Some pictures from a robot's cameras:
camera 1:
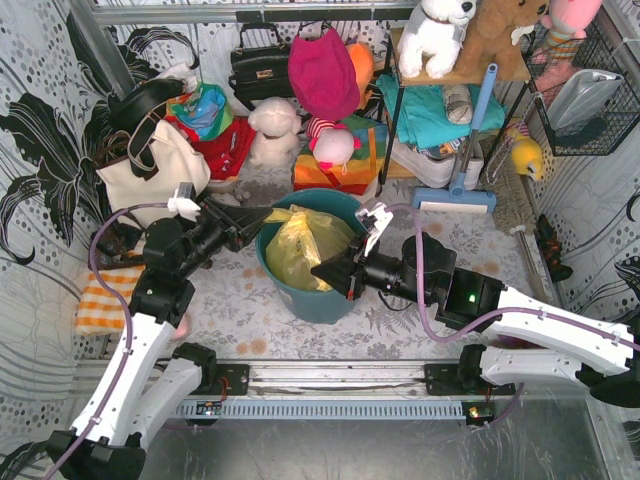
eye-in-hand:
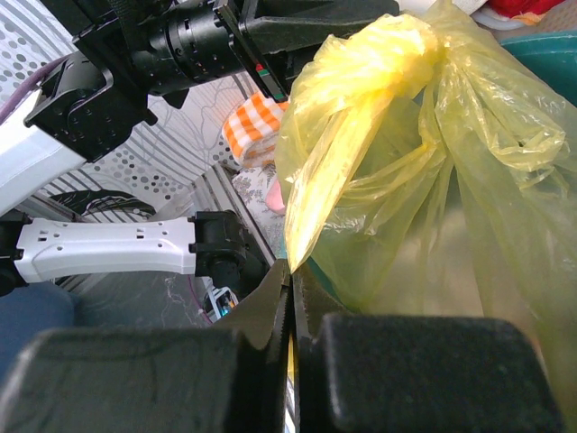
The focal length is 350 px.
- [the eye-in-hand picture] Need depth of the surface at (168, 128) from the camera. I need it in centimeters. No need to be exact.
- 70 cm
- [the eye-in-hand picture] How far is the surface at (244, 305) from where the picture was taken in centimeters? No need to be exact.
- 9 cm
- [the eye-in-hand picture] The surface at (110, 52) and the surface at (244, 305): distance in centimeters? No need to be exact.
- 20 cm
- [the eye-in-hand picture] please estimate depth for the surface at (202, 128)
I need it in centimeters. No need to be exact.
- 74 cm
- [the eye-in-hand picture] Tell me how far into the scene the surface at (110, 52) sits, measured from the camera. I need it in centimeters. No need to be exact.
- 22 cm
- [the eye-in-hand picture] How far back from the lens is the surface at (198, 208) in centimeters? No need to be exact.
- 75 cm
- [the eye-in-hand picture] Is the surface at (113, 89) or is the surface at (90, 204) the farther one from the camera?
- the surface at (90, 204)
